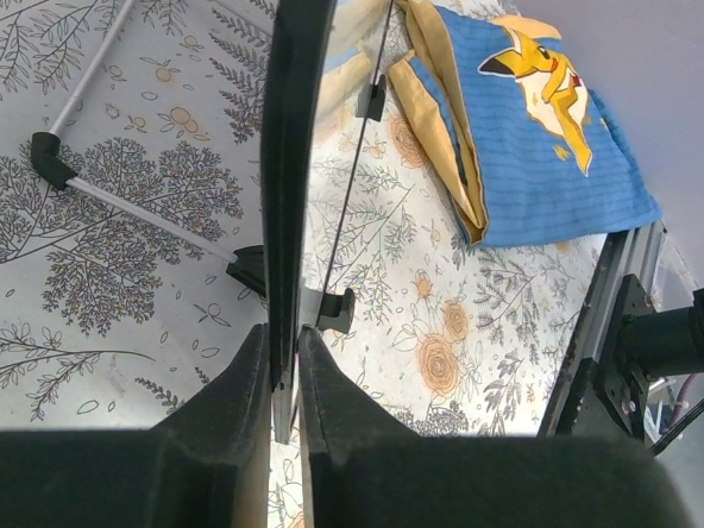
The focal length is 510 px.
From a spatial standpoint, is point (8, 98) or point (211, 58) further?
point (211, 58)

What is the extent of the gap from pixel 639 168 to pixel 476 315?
0.513m

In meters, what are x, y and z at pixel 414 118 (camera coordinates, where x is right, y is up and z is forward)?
(0.047, 0.112, 0.403)

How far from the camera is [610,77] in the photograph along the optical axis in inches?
28.37

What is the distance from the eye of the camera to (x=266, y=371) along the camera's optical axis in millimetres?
105

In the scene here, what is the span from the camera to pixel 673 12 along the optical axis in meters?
0.656

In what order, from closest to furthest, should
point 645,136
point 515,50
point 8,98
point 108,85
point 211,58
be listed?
point 8,98 < point 108,85 < point 211,58 < point 515,50 < point 645,136

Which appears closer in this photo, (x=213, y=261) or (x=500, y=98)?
(x=213, y=261)

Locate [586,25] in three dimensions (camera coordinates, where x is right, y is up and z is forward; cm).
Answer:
(30.1, 30.8, 69.8)

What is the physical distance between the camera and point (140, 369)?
20.8cm

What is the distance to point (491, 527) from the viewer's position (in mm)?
31

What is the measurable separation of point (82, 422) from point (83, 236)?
3.05 inches

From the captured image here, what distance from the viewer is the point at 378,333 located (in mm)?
316

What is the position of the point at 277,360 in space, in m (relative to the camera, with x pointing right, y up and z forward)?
(-0.016, -0.021, 0.110)

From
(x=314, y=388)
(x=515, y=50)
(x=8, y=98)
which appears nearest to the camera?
(x=314, y=388)

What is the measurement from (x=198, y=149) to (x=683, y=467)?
0.577 metres

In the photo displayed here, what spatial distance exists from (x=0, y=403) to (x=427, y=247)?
0.282m

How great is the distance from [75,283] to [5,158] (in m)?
0.059

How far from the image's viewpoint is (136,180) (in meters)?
0.233

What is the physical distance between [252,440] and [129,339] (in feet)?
0.528

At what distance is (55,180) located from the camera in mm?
204

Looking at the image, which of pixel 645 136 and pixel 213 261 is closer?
pixel 213 261

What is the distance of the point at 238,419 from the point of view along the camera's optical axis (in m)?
0.079
